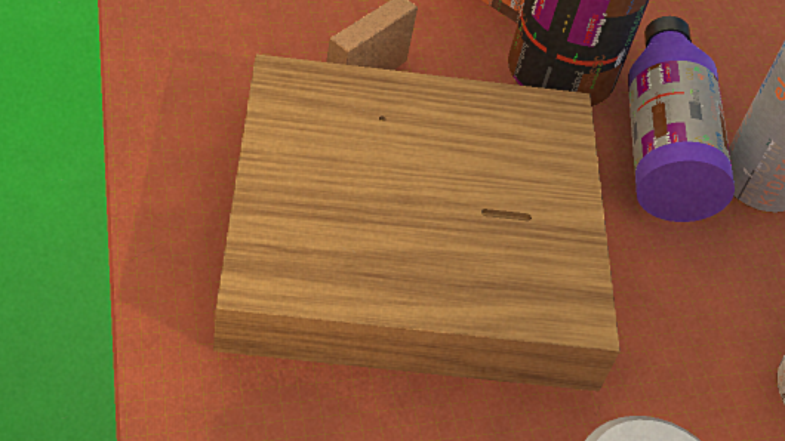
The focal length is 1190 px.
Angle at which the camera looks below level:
51 deg
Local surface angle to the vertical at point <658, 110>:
46 deg
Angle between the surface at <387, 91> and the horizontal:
0 deg
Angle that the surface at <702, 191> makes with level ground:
90 deg
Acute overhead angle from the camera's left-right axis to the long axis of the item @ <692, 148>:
85 deg
